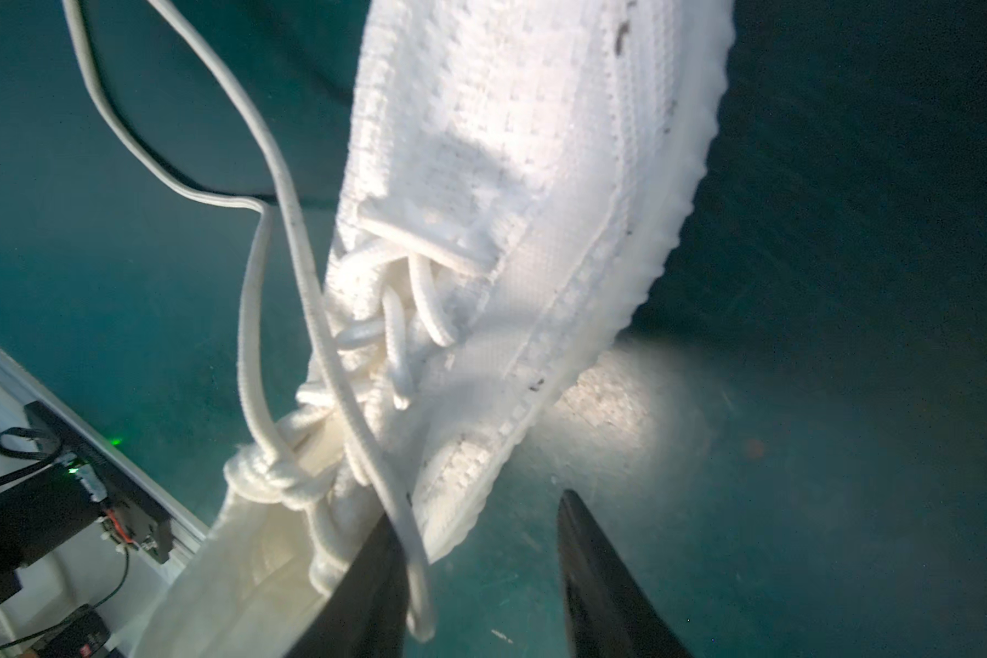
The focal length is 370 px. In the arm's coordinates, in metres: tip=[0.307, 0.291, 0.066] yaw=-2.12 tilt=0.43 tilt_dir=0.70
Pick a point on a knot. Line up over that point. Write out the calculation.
Knot: pixel (279, 478)
Where the gripper would land: (504, 453)
Gap right in the picture ≈ -0.043 m
Gap up in the picture ≈ 0.012 m, after correcting for the viewing angle (in raw pixels, the point is below the landing spot)
Picture right, in the arm's axes = (cos(yaw), sin(yaw)) = (cos(-2.12), sin(-2.12)) = (-0.522, -0.853)
Picture up, in the arm's axes = (-sin(yaw), cos(yaw)) = (0.853, -0.522)
Move = gap right * picture right + gap up * picture up = -0.043 * (-0.522, -0.853) + 0.012 * (0.853, -0.522) = (0.033, 0.030) m
Target = tip + move = (0.307, 0.291) + (0.033, 0.030) = (0.340, 0.321) m
Length of the move = sqrt(0.033^2 + 0.030^2) = 0.045 m
Lined up before the move (within 0.02 m)? 0.045 >= 0.02, so no
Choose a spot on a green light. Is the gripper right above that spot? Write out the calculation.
Green light: pixel (75, 470)
Where the gripper would land: (504, 453)
Gap right in the picture ≈ -0.409 m
Gap up in the picture ≈ -0.163 m
Picture right, in the arm's axes = (cos(yaw), sin(yaw)) = (cos(-2.12), sin(-2.12)) = (-0.522, -0.853)
Picture up, in the arm's axes = (-sin(yaw), cos(yaw)) = (0.853, -0.522)
Move = gap right * picture right + gap up * picture up = -0.409 * (-0.522, -0.853) + (-0.163) * (0.853, -0.522) = (0.074, 0.434) m
Target = tip + move = (0.307, 0.291) + (0.074, 0.434) = (0.381, 0.725) m
Length of the move = sqrt(0.074^2 + 0.434^2) = 0.440 m
Lined up (within 0.02 m)? 0.440 >= 0.02, so no
